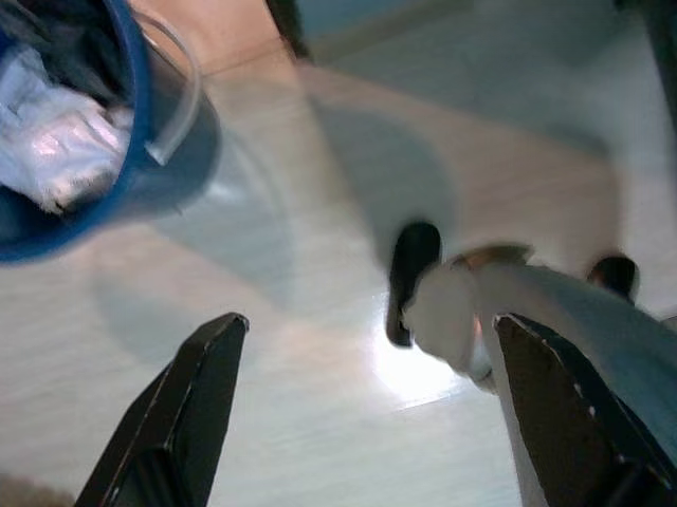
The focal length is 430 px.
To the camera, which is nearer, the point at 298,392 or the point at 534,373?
the point at 534,373

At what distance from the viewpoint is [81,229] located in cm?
35.8

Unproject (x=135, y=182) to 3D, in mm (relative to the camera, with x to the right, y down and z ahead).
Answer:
(-182, -62, 378)

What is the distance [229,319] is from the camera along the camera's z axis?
104mm

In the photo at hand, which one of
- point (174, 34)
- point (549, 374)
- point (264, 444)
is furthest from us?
point (264, 444)

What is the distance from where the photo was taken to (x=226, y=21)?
56.0 centimetres

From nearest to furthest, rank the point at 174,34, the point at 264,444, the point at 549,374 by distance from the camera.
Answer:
the point at 549,374
the point at 174,34
the point at 264,444

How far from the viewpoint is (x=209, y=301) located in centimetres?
62.5

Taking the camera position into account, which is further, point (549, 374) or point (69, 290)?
point (69, 290)

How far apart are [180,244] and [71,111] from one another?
0.816 feet

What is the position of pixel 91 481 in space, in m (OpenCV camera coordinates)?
(-0.037, 0.033, 0.063)

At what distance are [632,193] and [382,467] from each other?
0.537m

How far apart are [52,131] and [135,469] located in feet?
1.392

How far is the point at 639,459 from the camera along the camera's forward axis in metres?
0.065

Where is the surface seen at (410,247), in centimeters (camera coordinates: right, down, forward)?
(9.2, -0.6, 57.5)

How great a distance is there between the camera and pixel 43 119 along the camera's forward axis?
0.396 m

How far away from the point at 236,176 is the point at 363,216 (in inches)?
7.25

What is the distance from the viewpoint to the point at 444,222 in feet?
1.981

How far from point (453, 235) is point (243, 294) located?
0.310m

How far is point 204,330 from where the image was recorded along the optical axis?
3.74 inches

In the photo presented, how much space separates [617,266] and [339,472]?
1.642 feet

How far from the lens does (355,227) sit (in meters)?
0.609
